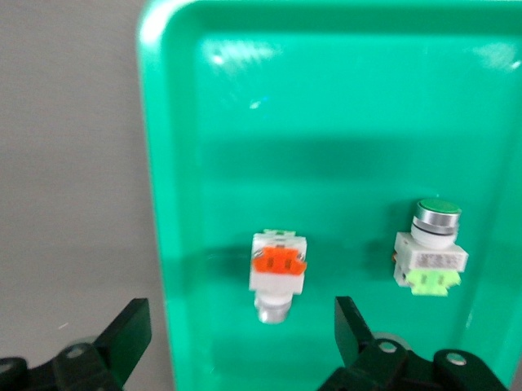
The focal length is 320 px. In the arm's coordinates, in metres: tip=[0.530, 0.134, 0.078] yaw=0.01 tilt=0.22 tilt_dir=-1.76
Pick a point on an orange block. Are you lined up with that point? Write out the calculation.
Orange block: at (277, 270)
Going straight down, the gripper lands at: (251, 267)
Gap right in the picture ≈ 0.018 m
Gap up in the picture ≈ -0.002 m
Picture right, in the arm's axes = (cos(yaw), sin(yaw)) = (cos(0.01), sin(0.01)) = (1.000, 0.010)
Picture up, in the arm's axes = (-sin(yaw), cos(yaw)) = (-0.010, 1.000)
Move = gap right · picture right + gap up · picture up = 0.018 · (1.000, 0.010) + (-0.002) · (-0.010, 1.000) = (0.018, -0.002) m
Target = tip + move = (0.530, 0.134) + (0.018, -0.002) = (0.548, 0.132) m
Distance to move = √(0.018² + (-0.002)²) = 0.018 m
Lined up (within 0.02 m)? 0.018 < 0.02, so yes
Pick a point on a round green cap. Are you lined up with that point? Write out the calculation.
Round green cap: at (440, 206)
Going straight down, the gripper lands at: (251, 267)
Gap right in the picture ≈ 0.127 m
Gap up in the picture ≈ 0.038 m
Picture right, in the arm's axes = (cos(yaw), sin(yaw)) = (cos(0.01), sin(0.01)) = (1.000, 0.010)
Picture up, in the arm's axes = (-sin(yaw), cos(yaw)) = (-0.010, 1.000)
Move = gap right · picture right + gap up · picture up = 0.127 · (1.000, 0.010) + 0.038 · (-0.010, 1.000) = (0.127, 0.039) m
Target = tip + move = (0.530, 0.134) + (0.127, 0.039) = (0.657, 0.173) m
Distance to move = √(0.127² + 0.039²) = 0.133 m
Lined up (within 0.02 m)? 0.133 ≥ 0.02, so no
